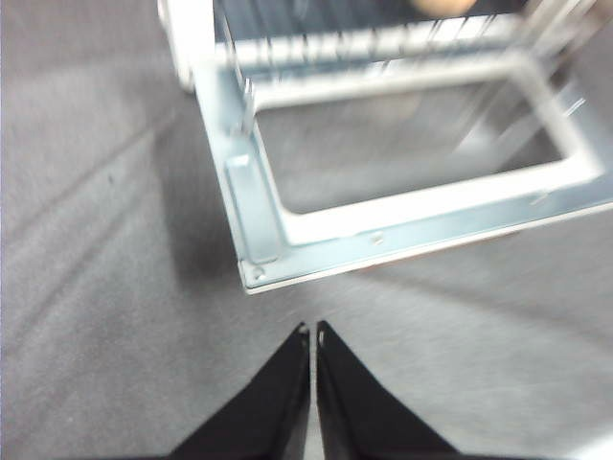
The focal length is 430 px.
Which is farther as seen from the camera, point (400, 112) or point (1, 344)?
point (400, 112)

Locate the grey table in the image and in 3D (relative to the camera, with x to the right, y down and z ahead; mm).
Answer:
(97, 287), at (-133, 35, 268)

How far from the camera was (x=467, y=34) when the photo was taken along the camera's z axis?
1.138 feet

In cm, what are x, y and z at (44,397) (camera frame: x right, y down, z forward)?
(-14.9, 9.2, 24.1)

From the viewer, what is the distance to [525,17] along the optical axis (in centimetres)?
34.5

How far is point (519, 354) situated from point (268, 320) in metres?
0.167

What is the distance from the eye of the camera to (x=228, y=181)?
10.20 inches

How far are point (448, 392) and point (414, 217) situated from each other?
0.367 ft

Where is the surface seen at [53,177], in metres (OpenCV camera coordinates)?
(-0.174, -0.035, 0.292)

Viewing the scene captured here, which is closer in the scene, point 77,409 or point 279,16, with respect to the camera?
point 77,409

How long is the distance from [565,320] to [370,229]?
0.525 feet

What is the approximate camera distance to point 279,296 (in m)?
0.282

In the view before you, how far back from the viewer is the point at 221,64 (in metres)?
0.298

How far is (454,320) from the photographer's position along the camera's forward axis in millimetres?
292

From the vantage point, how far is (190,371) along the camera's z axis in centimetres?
25.7

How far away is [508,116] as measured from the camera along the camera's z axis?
1.213 ft

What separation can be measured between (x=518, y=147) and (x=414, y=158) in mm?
93

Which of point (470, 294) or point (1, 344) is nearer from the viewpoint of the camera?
point (1, 344)
